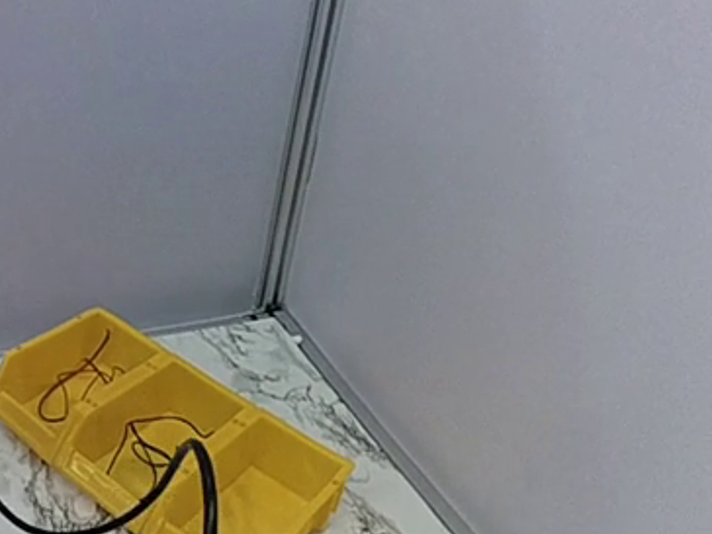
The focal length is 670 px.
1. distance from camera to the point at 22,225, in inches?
29.8
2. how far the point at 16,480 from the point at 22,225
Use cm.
31.8
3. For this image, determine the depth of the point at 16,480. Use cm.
60.7
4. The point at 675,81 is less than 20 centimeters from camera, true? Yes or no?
no
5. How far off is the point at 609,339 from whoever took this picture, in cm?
55.9
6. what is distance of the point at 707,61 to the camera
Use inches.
17.8
